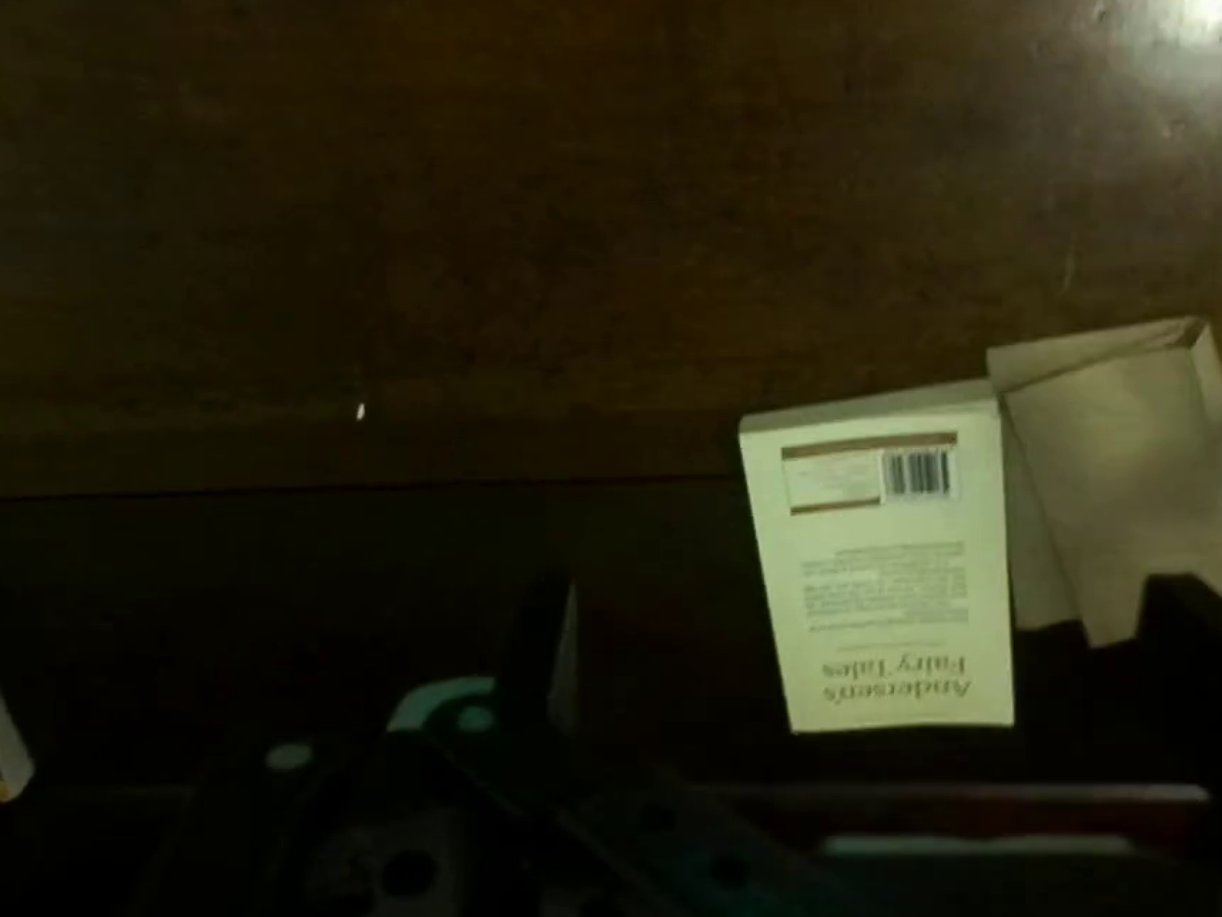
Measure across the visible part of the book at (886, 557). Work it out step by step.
Actual size ≈ 12.4 cm
Endpoints: (761, 563), (1005, 552)
Size in the image = √((1005 - 761)² + (563 - 552)²) = 244 px
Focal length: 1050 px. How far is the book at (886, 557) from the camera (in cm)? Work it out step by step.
Distance = focal length · actual size / size in the image = 1050 · 12.4 / 244 = 53.4 cm
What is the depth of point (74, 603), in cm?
65.0
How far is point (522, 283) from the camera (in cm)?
52.7
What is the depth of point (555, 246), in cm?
51.7
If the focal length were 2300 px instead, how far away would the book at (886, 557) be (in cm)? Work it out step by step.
Distance = focal length · actual size / size in the image = 2300 · 12.4 / 244 = 116.9 cm
